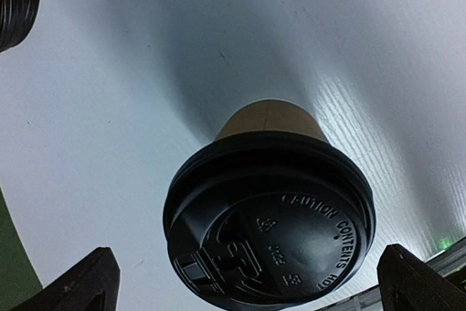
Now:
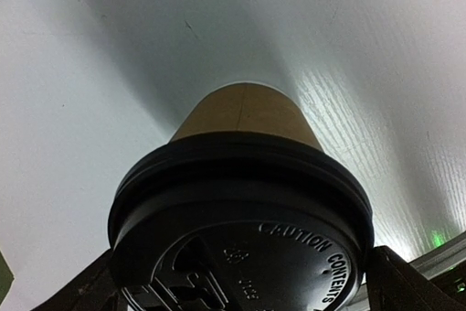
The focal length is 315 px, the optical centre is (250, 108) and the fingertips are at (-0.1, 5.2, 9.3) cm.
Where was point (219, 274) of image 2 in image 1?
[253, 244]
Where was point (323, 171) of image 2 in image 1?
[330, 157]
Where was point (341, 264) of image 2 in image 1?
[348, 230]
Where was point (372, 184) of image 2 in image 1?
[380, 189]
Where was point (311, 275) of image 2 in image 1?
[324, 240]
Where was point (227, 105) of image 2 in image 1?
[255, 115]
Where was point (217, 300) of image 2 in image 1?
[252, 268]
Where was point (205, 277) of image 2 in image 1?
[242, 247]
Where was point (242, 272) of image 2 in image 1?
[271, 238]
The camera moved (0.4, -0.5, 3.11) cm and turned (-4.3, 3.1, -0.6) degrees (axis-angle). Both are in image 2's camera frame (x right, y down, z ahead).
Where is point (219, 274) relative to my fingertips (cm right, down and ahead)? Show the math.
Same point in image 1: (253, 244)
Lens distortion: too large to triangulate
Depth ≈ 7.6 cm
Right of the camera ≈ -0.8 cm
Down from the camera ≈ 4.5 cm
Offset = (right, down, depth) - fingertips = (-0.8, 4.5, 7.6) - (-0.1, 5.2, 9.3) = (-0.7, -0.7, -1.7) cm
Would closing now pinch that exact spot? maybe
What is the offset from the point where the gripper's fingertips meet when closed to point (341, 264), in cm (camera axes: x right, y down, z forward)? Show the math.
Same point in image 1: (348, 230)
Lens distortion: too large to triangulate
Depth ≈ 7.5 cm
Right of the camera ≈ 2.5 cm
Down from the camera ≈ 4.2 cm
Offset = (right, down, depth) - fingertips = (2.5, 4.2, 7.5) - (-0.1, 5.2, 9.3) = (2.6, -1.0, -1.8) cm
Would closing now pinch that exact spot? maybe
